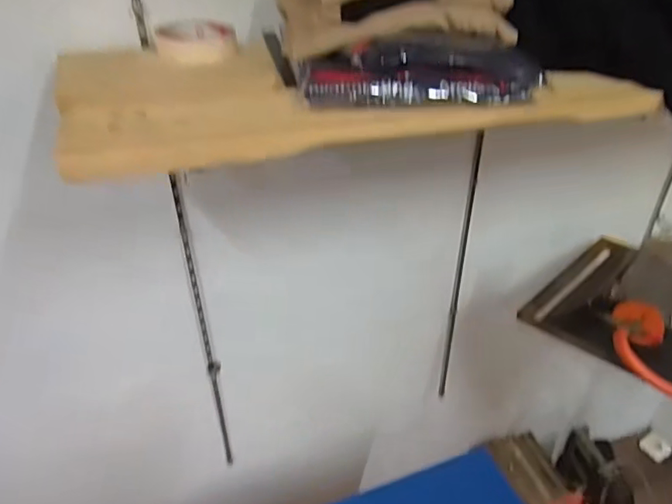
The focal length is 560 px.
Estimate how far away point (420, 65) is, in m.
0.529
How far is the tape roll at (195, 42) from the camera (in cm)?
62.1
